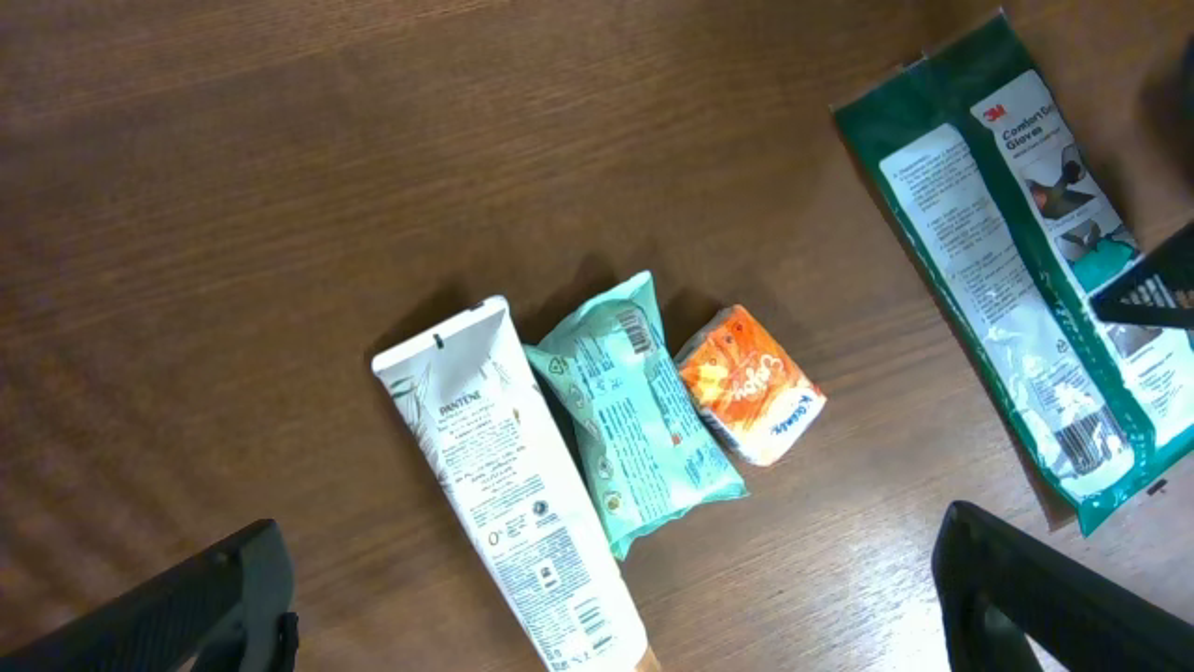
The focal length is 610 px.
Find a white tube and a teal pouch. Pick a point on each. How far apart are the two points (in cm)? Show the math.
White tube: pixel (454, 374), depth ≈ 28.9 cm
Teal pouch: pixel (657, 465), depth ≈ 28.0 cm
Gap across the image ≈ 10.4 cm
Depth gap = 28.9 - 28.0 = 0.9 cm
Distance = √(gap across the image² + depth gap²) = √(10.4² + 0.9²) = 10.4 cm
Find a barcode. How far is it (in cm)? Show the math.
Pixel: (1092, 439)
Opposite edges: (1080, 420), (1106, 462)
Apparent span = √((1106 - 1080)² + (462 - 420)²) = 49 px
Actual span ≈ 3.2 cm
Distance from the camera = focal length · actual span / apparent span = 610 · 3.2 / 49 = 39.8 cm
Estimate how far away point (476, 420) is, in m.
0.285
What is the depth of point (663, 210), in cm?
34.0
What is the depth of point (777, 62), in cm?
35.5
